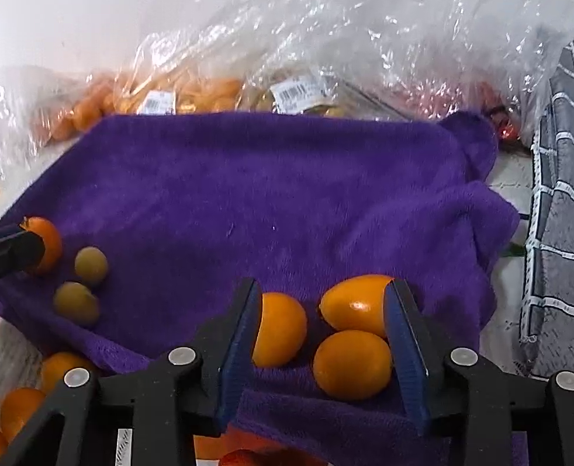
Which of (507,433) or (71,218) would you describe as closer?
(507,433)

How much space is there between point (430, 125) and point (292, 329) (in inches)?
7.08

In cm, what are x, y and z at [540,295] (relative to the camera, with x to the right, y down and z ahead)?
(12.9, 3.6, 15.0)

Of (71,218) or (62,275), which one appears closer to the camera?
(62,275)

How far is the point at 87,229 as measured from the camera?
10.07 inches

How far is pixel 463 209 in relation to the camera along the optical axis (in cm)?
17.2

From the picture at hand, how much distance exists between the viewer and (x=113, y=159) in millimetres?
309

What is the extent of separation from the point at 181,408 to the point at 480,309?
5.02 inches

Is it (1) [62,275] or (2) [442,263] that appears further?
(1) [62,275]

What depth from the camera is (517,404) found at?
63mm

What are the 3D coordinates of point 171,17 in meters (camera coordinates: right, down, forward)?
(-0.147, -0.255, 0.365)

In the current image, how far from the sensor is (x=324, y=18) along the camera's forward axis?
0.991ft

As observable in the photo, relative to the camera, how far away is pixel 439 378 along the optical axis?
7.2cm

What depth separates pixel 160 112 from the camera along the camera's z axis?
346 millimetres

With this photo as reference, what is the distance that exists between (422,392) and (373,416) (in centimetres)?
5.2

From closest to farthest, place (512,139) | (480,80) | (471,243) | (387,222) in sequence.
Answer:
(471,243) < (387,222) < (480,80) < (512,139)

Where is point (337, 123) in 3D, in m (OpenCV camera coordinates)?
(0.038, -0.083, 0.263)

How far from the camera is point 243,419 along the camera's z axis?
128 millimetres

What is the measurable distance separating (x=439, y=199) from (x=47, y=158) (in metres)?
0.417

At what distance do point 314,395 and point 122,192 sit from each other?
8.96 inches

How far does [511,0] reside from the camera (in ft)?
0.585

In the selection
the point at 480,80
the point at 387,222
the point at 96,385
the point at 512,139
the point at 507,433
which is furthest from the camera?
the point at 512,139

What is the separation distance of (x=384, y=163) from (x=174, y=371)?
0.704ft
